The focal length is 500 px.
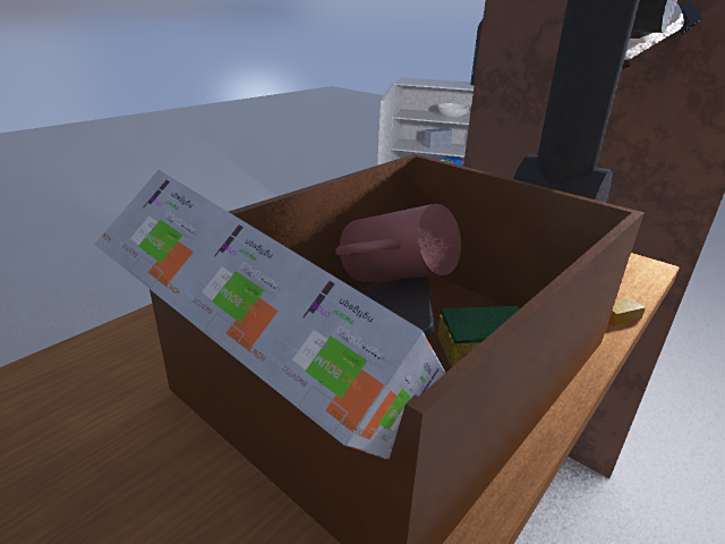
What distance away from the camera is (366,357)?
23.4 centimetres

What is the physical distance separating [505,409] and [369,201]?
1.122 feet

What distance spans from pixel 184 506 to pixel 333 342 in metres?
0.252

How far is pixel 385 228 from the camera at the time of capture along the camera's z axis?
52.4cm

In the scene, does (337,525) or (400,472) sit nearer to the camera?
(400,472)

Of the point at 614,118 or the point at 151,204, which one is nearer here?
the point at 151,204

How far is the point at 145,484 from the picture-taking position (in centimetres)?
41.3

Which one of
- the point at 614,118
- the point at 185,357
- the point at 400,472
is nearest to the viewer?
the point at 400,472

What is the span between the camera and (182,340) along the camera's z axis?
1.455ft

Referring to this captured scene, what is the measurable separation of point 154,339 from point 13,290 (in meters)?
1.748

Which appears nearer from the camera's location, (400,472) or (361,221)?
(400,472)

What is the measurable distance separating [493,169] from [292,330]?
1.010 m

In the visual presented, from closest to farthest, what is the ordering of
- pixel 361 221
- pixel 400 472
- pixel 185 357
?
pixel 400 472 < pixel 185 357 < pixel 361 221

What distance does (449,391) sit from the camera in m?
0.277

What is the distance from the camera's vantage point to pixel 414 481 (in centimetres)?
28.5

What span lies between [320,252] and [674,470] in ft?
3.986

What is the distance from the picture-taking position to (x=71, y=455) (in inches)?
17.19

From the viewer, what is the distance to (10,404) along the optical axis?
1.599 feet

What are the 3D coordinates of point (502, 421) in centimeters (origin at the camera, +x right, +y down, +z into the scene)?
(10.8, 11.5, 38.4)

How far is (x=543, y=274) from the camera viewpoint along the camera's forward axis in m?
0.618

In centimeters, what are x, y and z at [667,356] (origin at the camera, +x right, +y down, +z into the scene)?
(104.2, 28.8, 170.3)

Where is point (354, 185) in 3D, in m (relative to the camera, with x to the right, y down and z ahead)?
(-0.010, -0.105, 0.607)

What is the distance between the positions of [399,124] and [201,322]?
2.295m
